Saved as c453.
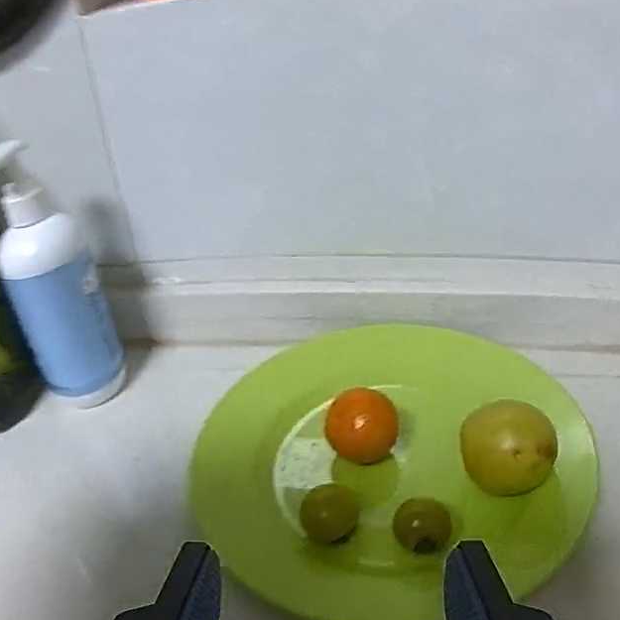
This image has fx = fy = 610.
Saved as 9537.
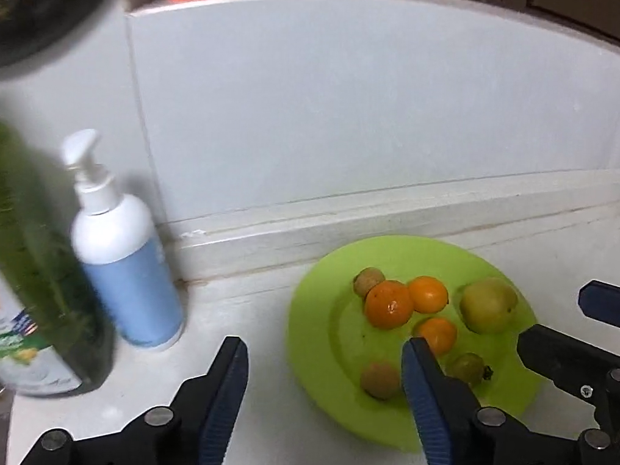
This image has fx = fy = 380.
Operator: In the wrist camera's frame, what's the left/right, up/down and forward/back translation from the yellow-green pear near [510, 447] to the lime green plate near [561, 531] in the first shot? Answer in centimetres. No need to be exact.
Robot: right 2, down 4 and back 1
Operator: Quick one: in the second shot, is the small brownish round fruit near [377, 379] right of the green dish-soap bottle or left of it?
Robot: right
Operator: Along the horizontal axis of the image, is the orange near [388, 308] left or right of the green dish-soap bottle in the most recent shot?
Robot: right
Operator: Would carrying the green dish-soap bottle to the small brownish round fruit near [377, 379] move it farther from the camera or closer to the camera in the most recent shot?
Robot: farther
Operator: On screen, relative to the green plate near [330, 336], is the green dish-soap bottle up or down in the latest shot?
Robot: up
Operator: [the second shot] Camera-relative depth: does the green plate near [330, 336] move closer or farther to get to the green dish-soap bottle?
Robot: closer
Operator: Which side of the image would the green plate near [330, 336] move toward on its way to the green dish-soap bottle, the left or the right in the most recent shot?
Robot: left
